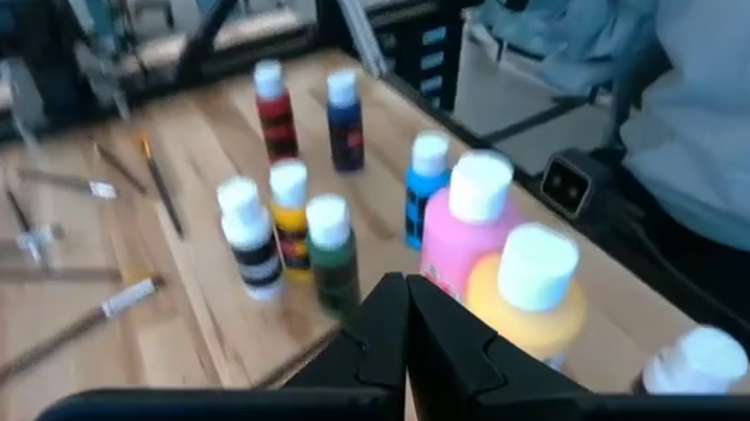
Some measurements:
Camera-to-yellow-orange bottle located at <287, 171> range?
0.321 meters.

Is it the pink bottle located at <473, 215> or the paint bottle located at <246, 229> that's closer to the camera?
The pink bottle.

How wide does the white cap located at <539, 256> measure?
0.026 meters.

Can you tell whether the paint bottle located at <246, 229> is broader than 0.02 meters?
Yes.

